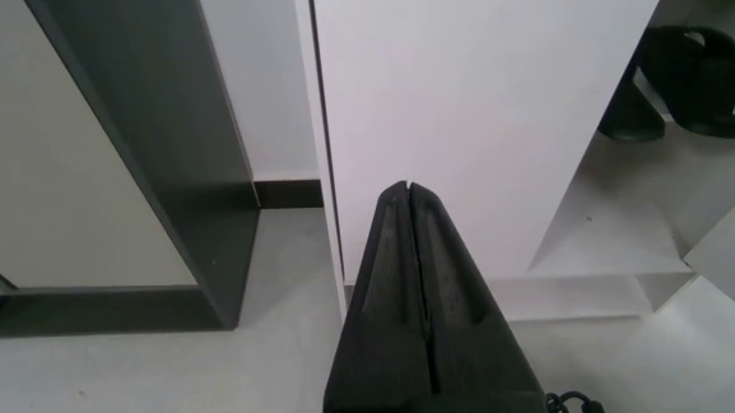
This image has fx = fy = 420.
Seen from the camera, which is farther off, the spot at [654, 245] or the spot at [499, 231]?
The spot at [654, 245].
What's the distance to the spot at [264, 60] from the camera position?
21.4 inches.
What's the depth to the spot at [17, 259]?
17.6 inches.
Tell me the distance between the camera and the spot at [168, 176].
16.2 inches.
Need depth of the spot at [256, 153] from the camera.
25.6 inches.
